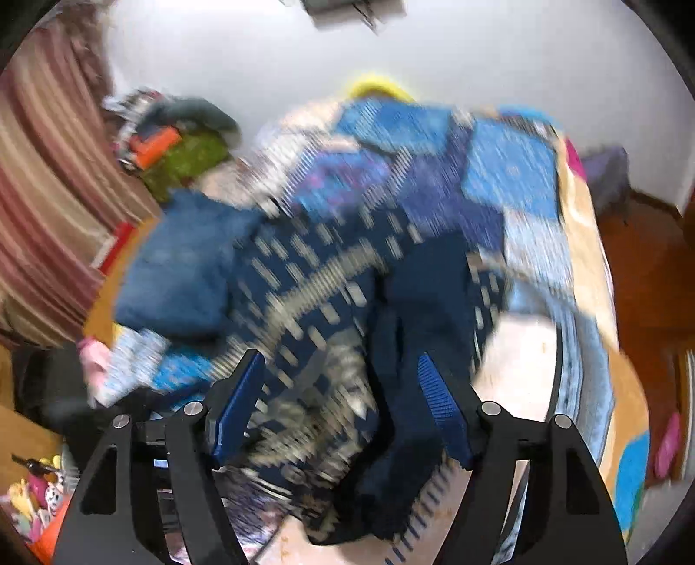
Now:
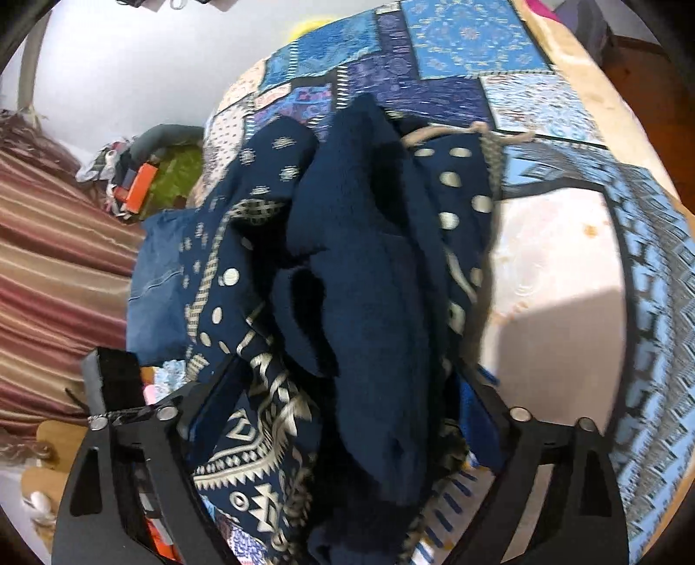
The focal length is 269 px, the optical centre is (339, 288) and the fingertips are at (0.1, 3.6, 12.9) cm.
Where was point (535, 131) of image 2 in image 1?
[529, 271]
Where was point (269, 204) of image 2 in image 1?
[388, 270]
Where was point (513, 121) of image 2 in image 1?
[517, 259]
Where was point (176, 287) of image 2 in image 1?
[202, 271]
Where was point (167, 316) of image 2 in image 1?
[186, 293]
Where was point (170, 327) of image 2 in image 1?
[189, 304]
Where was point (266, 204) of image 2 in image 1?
[386, 270]
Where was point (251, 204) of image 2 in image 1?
[379, 265]
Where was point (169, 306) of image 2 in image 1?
[190, 285]
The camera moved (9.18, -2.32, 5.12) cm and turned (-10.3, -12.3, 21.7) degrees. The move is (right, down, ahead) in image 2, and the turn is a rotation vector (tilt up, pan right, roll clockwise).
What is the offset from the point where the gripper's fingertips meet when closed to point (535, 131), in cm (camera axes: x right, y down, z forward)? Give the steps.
Same point in image 1: (529, 271)
Lens distortion: too large to triangulate
Depth by eye ≈ 16.5 cm
Right of the camera ≈ 18.0 cm
Down from the camera ≈ -14.4 cm
From the fingertips = (right, down, depth) − fingertips = (18.0, -14.4, 16.5) − (0.1, 3.6, 12.9) = (17.9, -18.0, 3.6) cm
Between the fingers? no
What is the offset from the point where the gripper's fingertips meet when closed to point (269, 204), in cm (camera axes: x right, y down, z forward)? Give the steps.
Same point in image 1: (388, 270)
Lens distortion: small
With the camera's turn undone = (388, 270) rotated by (10.3, 12.3, -21.7) degrees = (432, 188)
Parallax in x = 432 − 269 = 163 px
Pixels from centre = 432 − 339 = 93 px
Depth = (focal length × move right − pixels from centre × move ahead) ÷ parallax = (269 × 9.18 − 93 × 5.12) ÷ 163 = (2469.42 − 476.16) ÷ 163 = 1993.26 ÷ 163 = 12.2 cm
Right of the camera ≈ -3.4 cm
Down from the camera ≈ -4.1 cm
From the fingertips = (right, down, depth) − fingertips = (-3.4, -4.1, 12.2) − (0.1, 3.6, 12.9) = (-3.5, -7.7, -0.7) cm
Between the fingers? no
